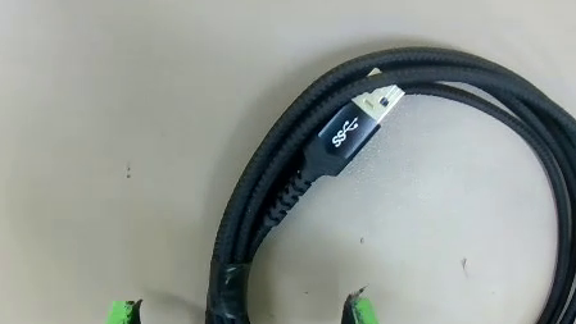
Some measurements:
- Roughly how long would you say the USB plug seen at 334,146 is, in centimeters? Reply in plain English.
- A ruler laid along the USB plug seen at 334,146 would read about 3.8cm.
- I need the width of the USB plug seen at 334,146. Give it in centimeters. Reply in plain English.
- The span of the USB plug seen at 334,146 from edge to edge is 1.2cm.
